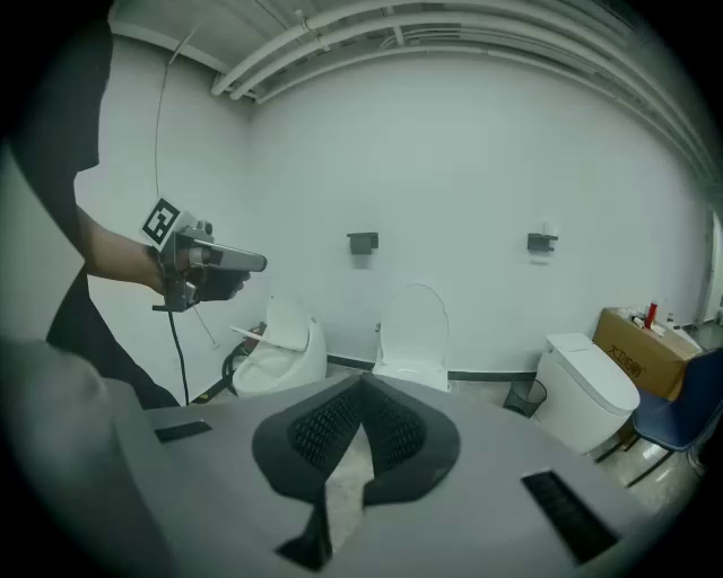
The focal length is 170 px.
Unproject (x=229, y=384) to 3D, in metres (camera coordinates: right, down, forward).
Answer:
(-1.088, 0.770, 1.079)

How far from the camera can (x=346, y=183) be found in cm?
104.0

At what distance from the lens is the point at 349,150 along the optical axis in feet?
3.17

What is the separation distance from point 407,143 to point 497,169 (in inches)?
22.74

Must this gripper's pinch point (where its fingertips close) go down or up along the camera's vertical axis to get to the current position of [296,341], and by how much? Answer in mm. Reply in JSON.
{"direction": "down", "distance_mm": 271}

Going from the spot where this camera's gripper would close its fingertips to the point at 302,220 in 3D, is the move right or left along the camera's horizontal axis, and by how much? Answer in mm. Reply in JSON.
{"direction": "left", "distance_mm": 460}

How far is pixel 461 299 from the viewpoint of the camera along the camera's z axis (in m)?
1.02

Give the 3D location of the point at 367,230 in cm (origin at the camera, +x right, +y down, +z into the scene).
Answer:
(3.1, -39.5, 108.9)

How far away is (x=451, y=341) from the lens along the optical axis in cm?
110.6

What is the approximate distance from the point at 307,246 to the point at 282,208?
40.4 centimetres

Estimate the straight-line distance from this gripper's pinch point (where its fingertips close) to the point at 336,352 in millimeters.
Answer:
1443

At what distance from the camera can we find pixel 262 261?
215 mm

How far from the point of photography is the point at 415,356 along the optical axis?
84.6 cm

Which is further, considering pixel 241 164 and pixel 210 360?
pixel 241 164

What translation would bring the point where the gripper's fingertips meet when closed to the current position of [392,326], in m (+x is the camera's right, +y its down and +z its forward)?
(0.163, 0.140, 0.776)

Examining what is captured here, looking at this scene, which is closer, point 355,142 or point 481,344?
point 355,142

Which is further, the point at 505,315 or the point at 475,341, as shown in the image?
the point at 475,341

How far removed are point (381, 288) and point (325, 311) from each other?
50.3cm

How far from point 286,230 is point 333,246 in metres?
0.46

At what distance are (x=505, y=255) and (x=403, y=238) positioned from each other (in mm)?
651

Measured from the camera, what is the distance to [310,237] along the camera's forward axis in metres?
1.23

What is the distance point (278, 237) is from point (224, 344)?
1025 millimetres

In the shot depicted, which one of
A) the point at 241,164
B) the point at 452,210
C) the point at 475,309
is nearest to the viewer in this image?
the point at 452,210

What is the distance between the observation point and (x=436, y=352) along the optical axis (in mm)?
806

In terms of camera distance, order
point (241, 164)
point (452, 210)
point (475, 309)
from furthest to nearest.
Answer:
point (241, 164)
point (475, 309)
point (452, 210)

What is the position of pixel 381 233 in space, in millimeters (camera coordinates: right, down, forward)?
(118, -372, 1067)

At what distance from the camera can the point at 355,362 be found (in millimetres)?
1389
